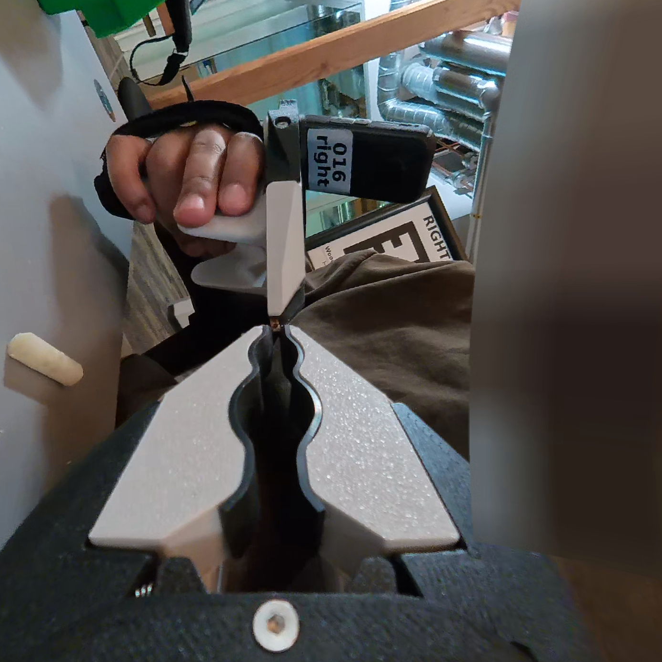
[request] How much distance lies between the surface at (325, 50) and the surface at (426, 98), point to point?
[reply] ~1.389 m
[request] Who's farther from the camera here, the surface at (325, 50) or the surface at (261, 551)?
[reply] The surface at (325, 50)
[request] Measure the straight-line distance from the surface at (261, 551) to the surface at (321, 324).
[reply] ~0.192 m
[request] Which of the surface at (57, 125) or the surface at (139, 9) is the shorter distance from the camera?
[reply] The surface at (57, 125)
